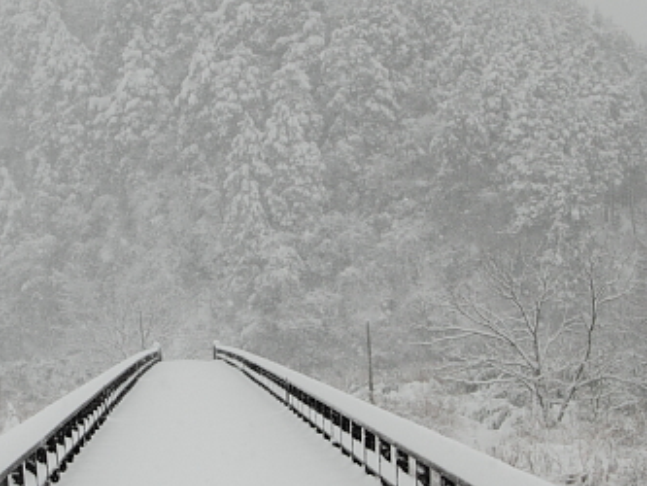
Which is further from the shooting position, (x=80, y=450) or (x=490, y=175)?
(x=490, y=175)

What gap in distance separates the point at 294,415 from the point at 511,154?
61256 millimetres

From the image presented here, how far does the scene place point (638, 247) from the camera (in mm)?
67530

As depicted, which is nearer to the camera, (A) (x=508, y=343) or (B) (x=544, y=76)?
(A) (x=508, y=343)

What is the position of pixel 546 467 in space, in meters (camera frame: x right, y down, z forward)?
(3.66, 3.74, 16.84)

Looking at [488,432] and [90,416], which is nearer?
[90,416]

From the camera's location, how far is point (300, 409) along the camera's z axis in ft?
54.9

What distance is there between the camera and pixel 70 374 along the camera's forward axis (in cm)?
6875

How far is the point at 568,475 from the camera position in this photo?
1658 centimetres

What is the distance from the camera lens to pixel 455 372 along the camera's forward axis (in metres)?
31.7

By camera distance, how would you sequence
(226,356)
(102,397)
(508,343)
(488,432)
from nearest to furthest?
1. (102,397)
2. (488,432)
3. (508,343)
4. (226,356)

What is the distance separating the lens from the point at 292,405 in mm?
17606

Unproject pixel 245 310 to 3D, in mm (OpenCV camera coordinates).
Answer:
(-5665, 4852, 69538)

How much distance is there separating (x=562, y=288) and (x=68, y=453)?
4997 cm

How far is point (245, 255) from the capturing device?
2710 inches

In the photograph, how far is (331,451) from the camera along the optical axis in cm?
1262

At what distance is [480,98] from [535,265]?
19.3 m

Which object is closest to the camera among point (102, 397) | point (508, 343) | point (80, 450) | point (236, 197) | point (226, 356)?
point (80, 450)

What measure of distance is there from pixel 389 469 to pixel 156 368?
103ft

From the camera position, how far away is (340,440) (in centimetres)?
1241

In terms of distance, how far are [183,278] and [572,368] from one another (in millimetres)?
50495

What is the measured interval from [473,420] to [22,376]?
5092 cm

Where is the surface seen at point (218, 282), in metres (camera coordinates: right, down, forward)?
(-8.16, 3.10, 74.25)
